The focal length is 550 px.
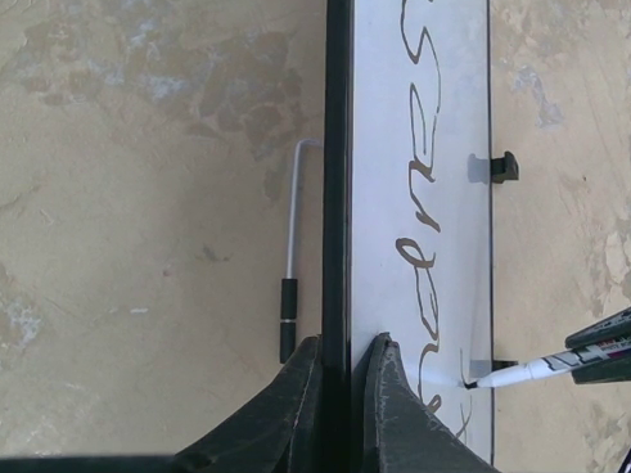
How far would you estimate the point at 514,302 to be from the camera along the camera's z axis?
419 millimetres

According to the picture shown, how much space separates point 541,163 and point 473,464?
0.416m

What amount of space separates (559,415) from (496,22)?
1.066 feet

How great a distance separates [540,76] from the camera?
0.453m

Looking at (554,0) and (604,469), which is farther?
(554,0)

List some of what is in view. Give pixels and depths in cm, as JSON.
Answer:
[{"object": "hex key", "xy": [294, 217], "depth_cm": 37.3}, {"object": "marker", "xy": [596, 356], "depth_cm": 23.7}]

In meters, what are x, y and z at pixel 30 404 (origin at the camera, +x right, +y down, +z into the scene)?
(-0.155, 0.092, 0.316)

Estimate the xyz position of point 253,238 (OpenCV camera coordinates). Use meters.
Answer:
(-0.038, 0.002, 0.364)

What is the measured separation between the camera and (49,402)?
1.046 feet

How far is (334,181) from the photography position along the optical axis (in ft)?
0.422

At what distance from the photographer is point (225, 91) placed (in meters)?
0.370

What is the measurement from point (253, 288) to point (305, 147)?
102mm

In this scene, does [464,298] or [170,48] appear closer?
[464,298]

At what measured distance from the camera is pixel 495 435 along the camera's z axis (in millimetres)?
401

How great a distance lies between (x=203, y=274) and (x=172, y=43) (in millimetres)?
147

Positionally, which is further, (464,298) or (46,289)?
(46,289)

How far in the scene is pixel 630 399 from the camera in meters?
0.444

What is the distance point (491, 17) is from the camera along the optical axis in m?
0.444
